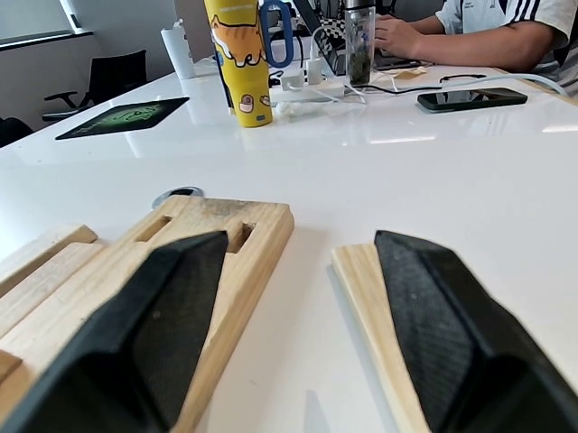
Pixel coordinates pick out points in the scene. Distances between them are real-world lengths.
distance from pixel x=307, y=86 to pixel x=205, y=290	62.1 cm
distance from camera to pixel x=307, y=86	60.2 cm
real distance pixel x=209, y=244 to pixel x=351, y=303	11.1 cm
